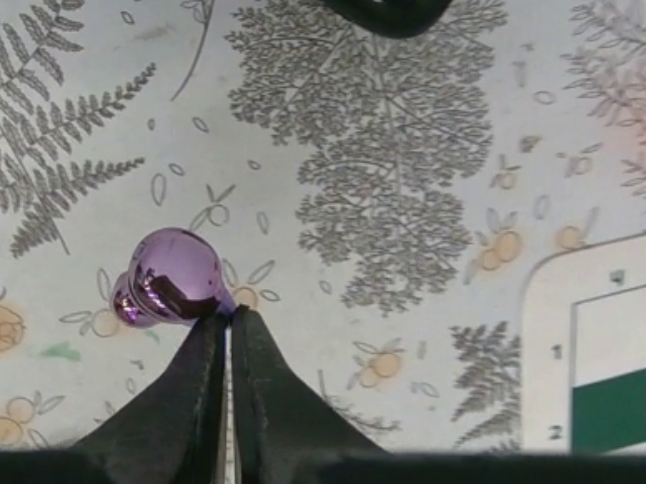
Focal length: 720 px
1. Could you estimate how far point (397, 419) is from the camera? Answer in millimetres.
276 millimetres.
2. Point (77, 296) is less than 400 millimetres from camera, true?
Yes.
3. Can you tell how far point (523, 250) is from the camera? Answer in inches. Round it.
11 inches.
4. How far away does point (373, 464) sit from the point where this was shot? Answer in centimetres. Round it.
3 centimetres.
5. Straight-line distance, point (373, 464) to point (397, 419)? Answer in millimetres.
250 millimetres.
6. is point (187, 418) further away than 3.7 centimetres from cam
Yes.
